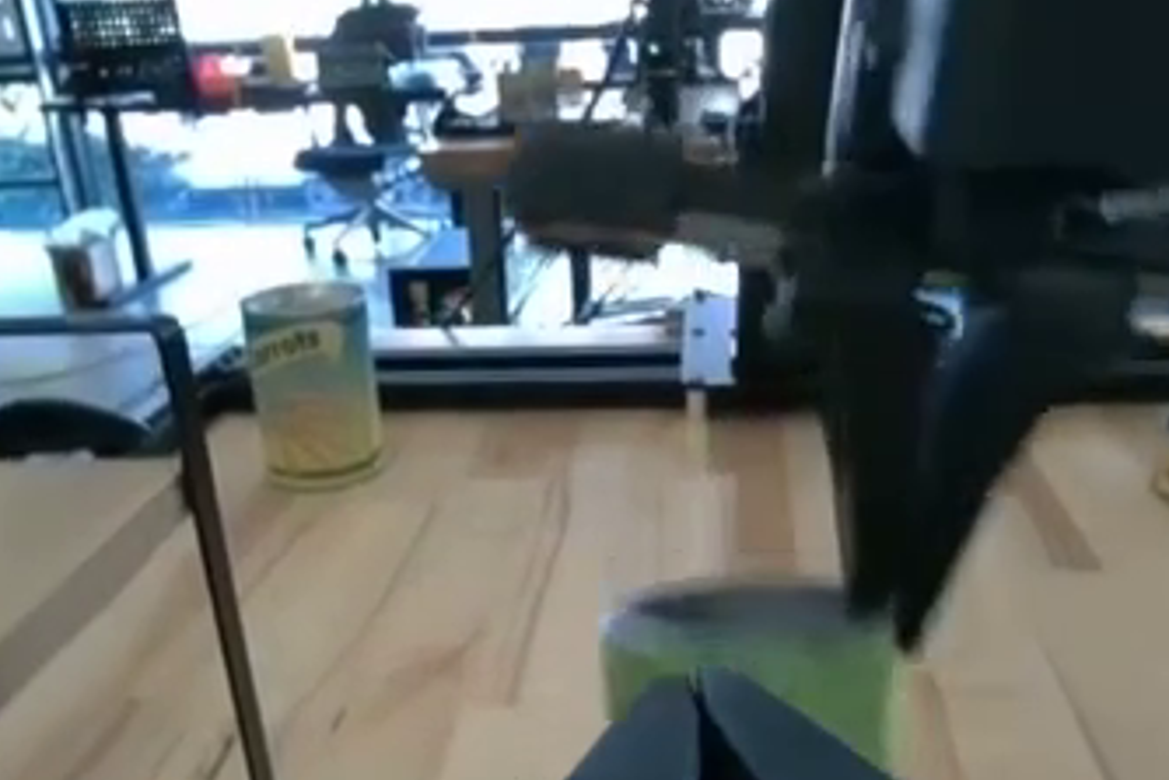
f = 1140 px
Give me a length estimate for the can near (309, 355). A rough figure will do.

0.11 m

What gripper opening do I need for the can near (309, 355)? A rough figure will do.

0.06 m

What depth does the camera see the can near (309, 355) at? A rough figure will do.

0.59 m

